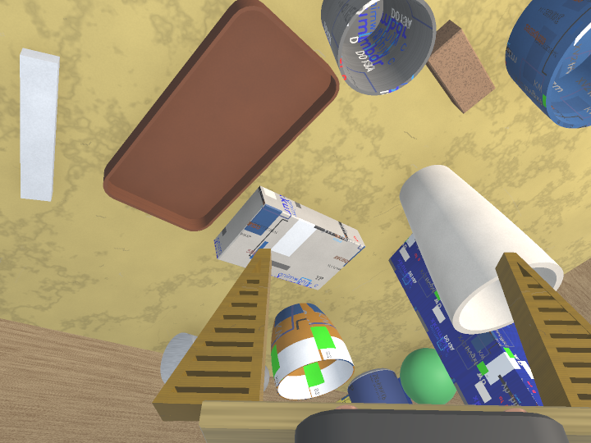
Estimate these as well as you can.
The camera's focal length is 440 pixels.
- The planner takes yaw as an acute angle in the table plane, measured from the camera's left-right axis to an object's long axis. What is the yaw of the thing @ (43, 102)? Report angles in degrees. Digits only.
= 68
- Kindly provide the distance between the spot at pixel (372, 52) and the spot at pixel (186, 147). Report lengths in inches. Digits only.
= 4.6
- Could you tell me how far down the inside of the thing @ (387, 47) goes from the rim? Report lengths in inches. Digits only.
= 1.7
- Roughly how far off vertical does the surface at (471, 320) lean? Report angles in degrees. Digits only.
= 4
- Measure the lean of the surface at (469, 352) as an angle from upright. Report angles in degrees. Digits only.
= 0
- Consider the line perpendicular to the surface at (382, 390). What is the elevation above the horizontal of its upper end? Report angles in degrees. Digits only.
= 0
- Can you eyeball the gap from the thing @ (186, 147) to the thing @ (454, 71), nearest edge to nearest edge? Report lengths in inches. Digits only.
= 1.9
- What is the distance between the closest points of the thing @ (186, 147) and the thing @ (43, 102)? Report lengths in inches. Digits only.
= 1.0
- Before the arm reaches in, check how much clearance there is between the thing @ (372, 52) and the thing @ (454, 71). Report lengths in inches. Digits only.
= 1.1
